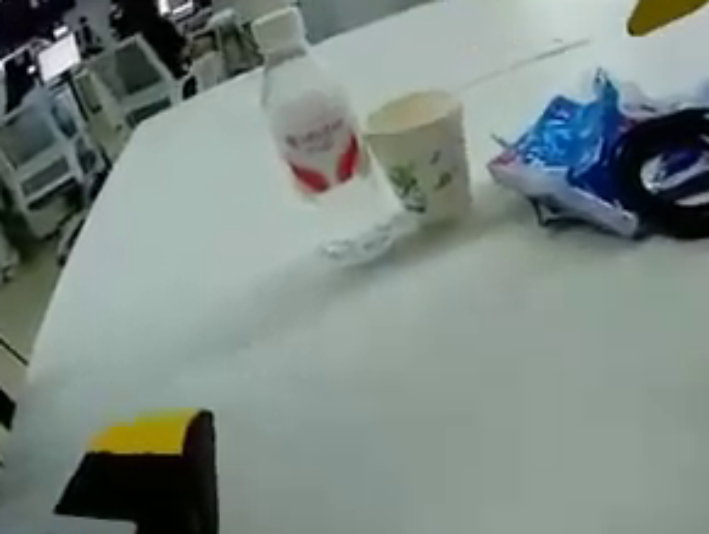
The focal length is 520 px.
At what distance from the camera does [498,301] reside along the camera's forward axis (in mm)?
288

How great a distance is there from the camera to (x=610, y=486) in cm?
18.0

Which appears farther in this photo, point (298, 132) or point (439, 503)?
point (298, 132)

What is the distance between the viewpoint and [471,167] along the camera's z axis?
415 mm

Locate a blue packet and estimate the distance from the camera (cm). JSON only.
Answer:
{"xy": [561, 140], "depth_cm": 33.6}

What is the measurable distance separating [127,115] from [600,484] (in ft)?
9.500

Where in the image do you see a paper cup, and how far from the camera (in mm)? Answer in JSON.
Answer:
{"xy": [420, 149], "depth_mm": 327}

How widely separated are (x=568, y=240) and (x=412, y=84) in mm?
400

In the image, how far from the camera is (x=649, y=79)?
0.431 metres

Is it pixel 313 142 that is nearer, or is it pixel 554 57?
pixel 313 142

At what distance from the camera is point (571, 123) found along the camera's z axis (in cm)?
34.6

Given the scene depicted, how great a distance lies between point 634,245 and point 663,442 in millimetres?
137

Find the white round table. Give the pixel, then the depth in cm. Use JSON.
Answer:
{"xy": [512, 388], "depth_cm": 23.9}

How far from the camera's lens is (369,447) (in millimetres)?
247

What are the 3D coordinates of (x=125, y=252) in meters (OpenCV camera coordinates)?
(-0.262, -0.007, 0.543)

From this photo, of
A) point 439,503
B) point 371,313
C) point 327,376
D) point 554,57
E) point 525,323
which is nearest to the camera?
point 439,503

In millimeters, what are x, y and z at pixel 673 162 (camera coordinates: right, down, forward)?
(217, -69, 298)

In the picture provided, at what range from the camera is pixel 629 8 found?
62.9 centimetres

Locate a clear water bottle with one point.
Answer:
[308,120]

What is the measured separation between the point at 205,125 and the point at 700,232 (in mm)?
773

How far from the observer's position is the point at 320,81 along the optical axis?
0.989ft

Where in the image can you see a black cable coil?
(693,164)
